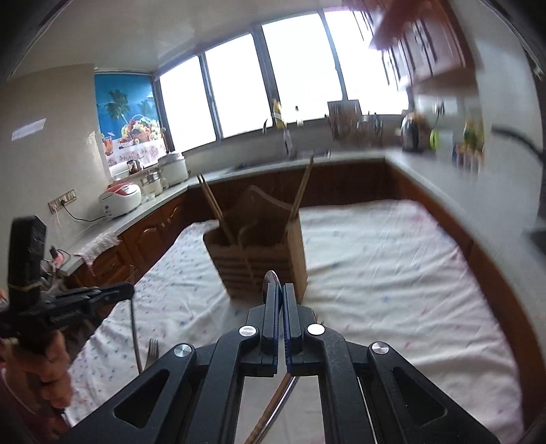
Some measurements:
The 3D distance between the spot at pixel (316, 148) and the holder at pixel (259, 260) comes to one hundred sixty-two centimetres.
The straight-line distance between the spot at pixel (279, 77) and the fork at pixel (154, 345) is two hundred thirteen centimetres.
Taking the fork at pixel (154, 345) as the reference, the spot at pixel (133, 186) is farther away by ninety-four centimetres.
